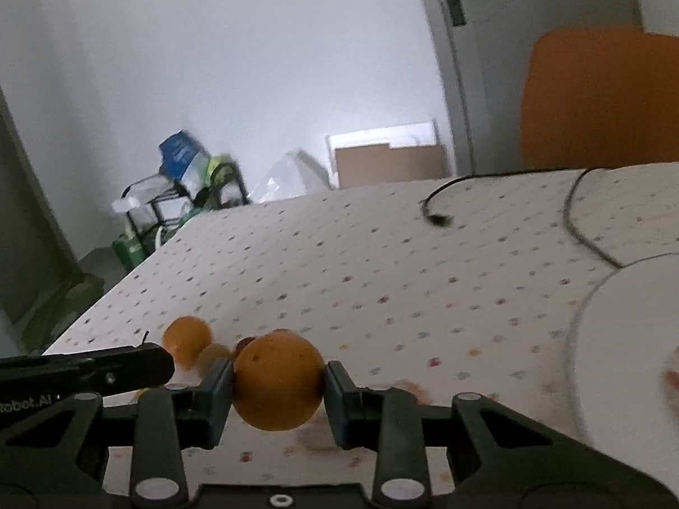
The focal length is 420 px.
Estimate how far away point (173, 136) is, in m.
1.823
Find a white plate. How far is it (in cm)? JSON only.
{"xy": [619, 362], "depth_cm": 16.3}
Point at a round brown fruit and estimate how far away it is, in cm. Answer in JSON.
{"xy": [279, 367], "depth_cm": 12.6}
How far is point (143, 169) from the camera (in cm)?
215.6
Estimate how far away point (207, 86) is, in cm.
176.3
